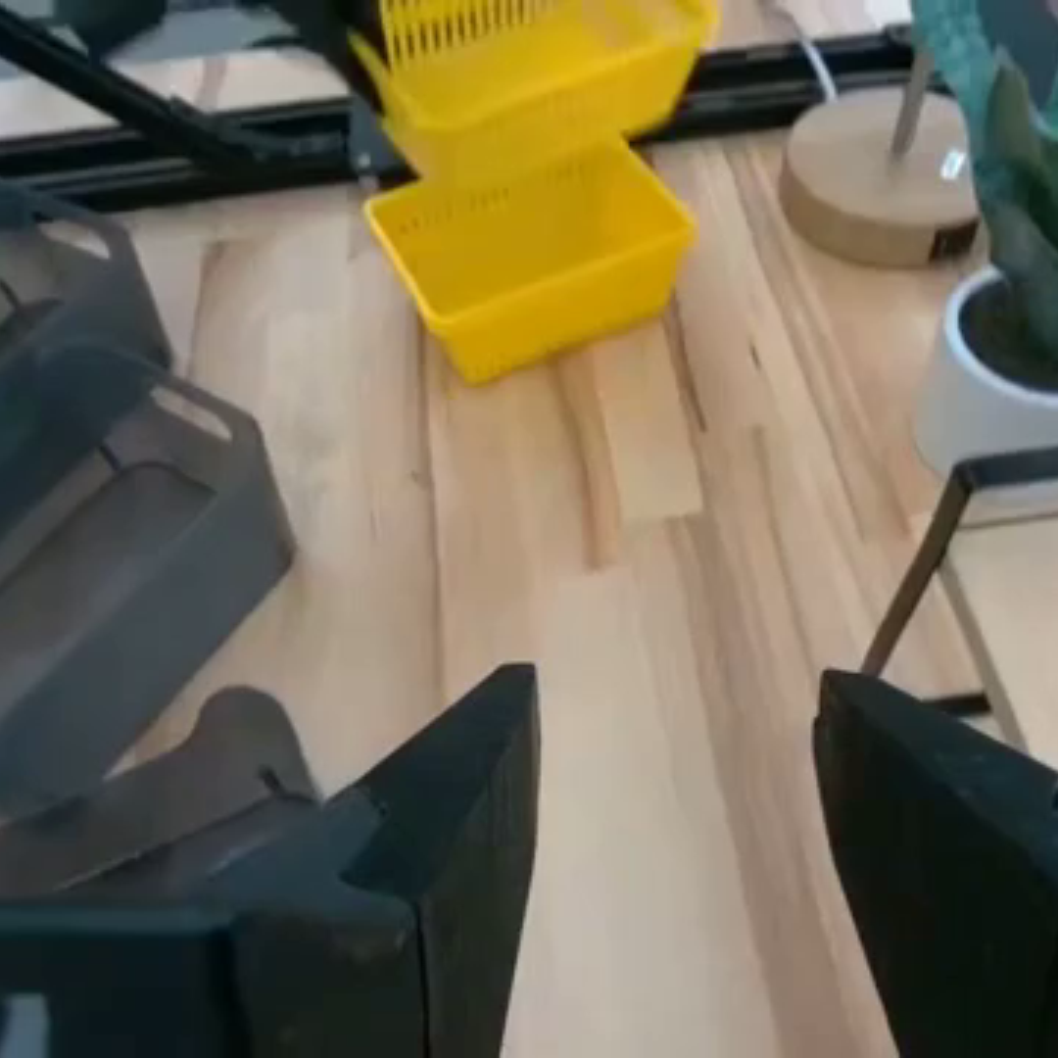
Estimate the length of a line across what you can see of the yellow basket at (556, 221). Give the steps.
Actual size ≈ 16.0 cm
Edge pixels: (413, 295), (670, 194)
Size in pixels = √((670 − 413)² + (295 − 194)²) = 276 px
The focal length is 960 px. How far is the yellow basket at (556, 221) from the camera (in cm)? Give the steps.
Depth = focal length × actual size ÷ size in pixels = 960 × 16.0 ÷ 276 = 55.7 cm
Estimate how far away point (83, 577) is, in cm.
46.8
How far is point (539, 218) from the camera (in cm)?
56.7
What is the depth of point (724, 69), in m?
0.68
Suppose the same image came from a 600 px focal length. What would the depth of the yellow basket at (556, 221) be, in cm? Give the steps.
Depth = focal length × actual size ÷ size in pixels = 600 × 16.0 ÷ 276 = 34.8 cm
